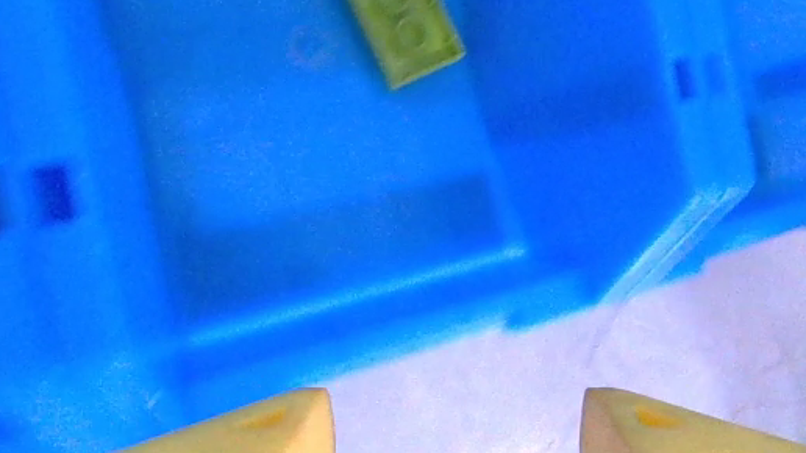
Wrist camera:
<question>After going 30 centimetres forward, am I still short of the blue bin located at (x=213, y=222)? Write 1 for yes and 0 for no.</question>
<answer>0</answer>
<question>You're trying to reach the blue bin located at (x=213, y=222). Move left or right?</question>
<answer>left</answer>
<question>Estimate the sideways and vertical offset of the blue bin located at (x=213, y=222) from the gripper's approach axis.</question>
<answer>left 8.5 centimetres / down 3.3 centimetres</answer>
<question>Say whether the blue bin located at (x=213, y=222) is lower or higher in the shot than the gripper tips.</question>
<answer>higher</answer>
